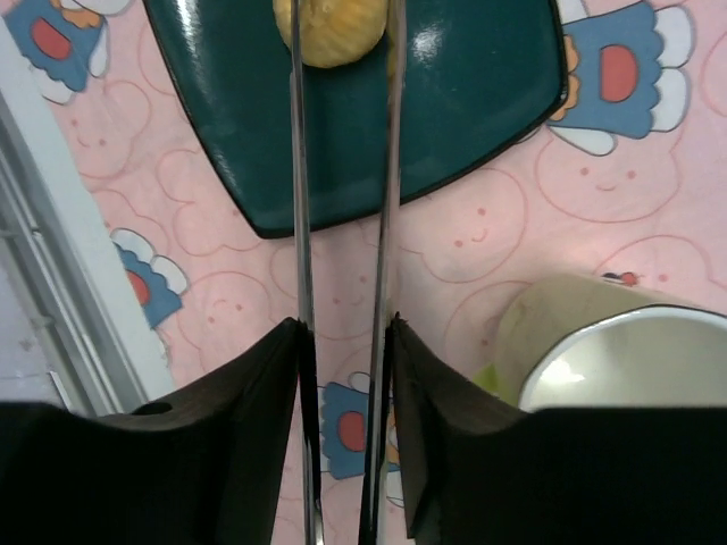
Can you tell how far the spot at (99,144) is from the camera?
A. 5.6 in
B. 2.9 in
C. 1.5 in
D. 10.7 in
D
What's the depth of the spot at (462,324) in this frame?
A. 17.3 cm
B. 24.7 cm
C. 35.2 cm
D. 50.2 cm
B
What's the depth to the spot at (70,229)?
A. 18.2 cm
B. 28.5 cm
B
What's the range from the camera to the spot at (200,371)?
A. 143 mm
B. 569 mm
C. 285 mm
C
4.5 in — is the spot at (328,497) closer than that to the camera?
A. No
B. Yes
A
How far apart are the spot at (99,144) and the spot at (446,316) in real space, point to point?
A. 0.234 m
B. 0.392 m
A
